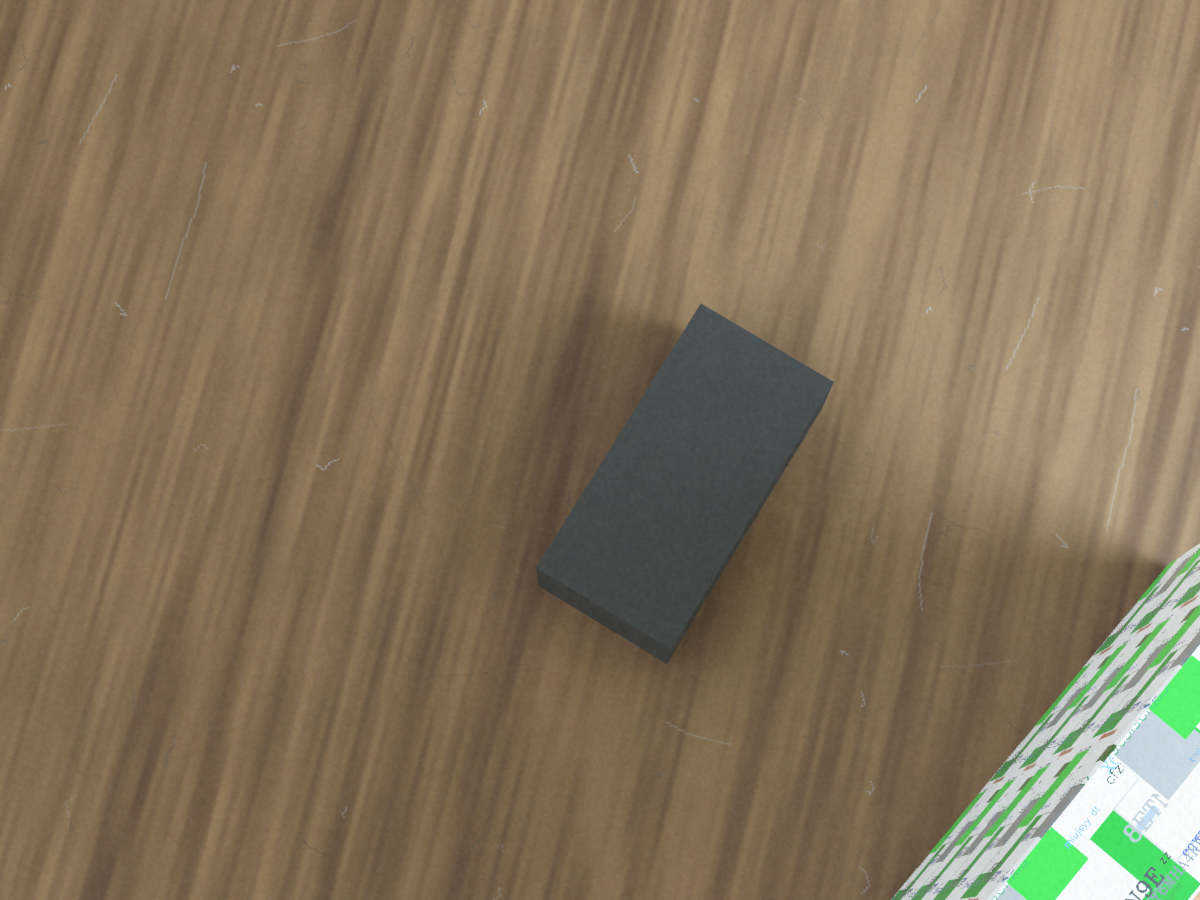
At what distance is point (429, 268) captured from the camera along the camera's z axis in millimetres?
812

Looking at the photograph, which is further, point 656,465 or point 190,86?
point 190,86

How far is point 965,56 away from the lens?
2.718 feet

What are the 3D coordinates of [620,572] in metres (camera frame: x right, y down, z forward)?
(0.006, 0.038, 0.753)

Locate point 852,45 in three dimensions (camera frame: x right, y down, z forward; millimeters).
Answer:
(86, -138, 829)

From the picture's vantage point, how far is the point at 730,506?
75.7cm

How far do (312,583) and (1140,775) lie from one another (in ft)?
1.029

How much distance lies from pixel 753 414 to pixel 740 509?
3.1 centimetres

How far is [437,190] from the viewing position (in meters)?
0.817

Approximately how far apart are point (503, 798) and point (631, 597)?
3.20 inches

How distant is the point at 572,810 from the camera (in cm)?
77.6

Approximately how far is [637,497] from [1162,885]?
0.797 feet

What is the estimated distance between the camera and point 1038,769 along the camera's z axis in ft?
2.213

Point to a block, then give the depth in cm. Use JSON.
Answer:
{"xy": [683, 483], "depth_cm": 75.8}

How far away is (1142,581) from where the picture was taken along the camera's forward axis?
79.2 centimetres

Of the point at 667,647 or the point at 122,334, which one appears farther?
the point at 122,334

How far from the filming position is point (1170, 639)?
629 millimetres
